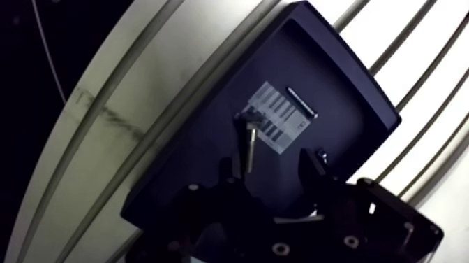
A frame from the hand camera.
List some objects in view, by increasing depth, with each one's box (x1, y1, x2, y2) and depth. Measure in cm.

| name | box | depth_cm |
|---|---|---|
| dark blue tray | [122, 2, 401, 229] | 17.9 |
| silver metal bolt | [246, 123, 258, 173] | 19.1 |
| silver metal bolt | [286, 87, 318, 119] | 19.4 |
| white printed label | [243, 81, 311, 154] | 20.1 |

